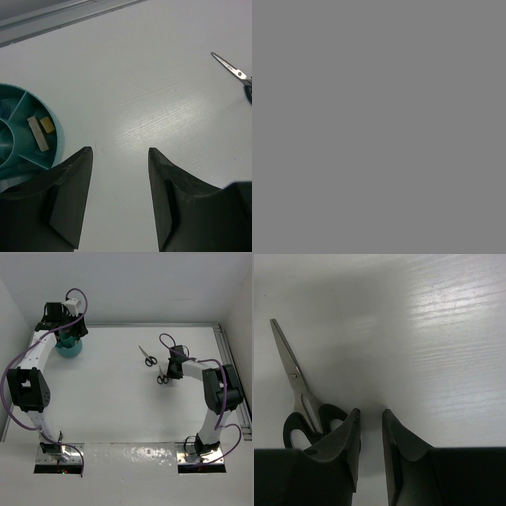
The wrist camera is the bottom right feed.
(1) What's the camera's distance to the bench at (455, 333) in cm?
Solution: The estimated depth of the bench at (455, 333) from the camera is 13.0 centimetres.
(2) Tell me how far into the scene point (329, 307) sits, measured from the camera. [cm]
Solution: From the viewpoint of this photo, point (329, 307) is 12.8 centimetres away.
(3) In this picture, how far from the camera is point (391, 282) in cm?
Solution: Seen from the camera, point (391, 282) lies at a depth of 12.2 centimetres.
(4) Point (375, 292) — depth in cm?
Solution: Seen from the camera, point (375, 292) lies at a depth of 12.4 centimetres.
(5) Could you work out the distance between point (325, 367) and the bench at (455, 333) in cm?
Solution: The real-world distance between point (325, 367) and the bench at (455, 333) is approximately 8.8 centimetres.
